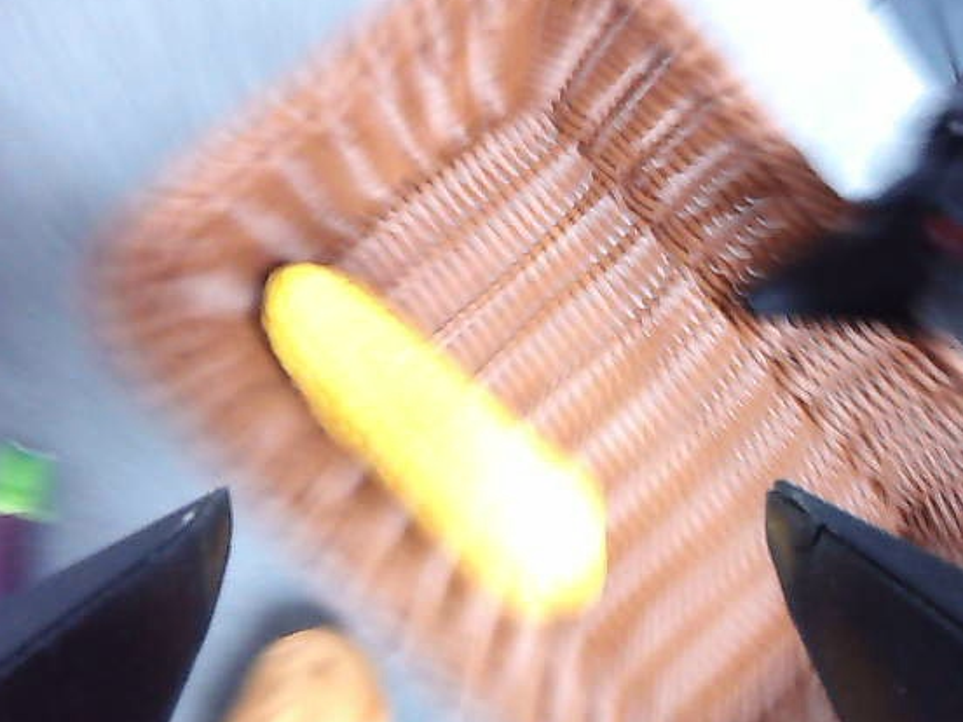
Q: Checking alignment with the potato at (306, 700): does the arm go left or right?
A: Left.
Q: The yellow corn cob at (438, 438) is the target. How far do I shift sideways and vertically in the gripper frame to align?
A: Left 2.2 centimeters / down 5.6 centimeters.
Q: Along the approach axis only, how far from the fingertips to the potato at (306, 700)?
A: 10.3 centimeters.
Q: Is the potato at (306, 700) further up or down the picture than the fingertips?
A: Down.
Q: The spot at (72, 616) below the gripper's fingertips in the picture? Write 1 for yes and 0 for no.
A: 1.
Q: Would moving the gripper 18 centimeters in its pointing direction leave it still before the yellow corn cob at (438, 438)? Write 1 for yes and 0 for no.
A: 0
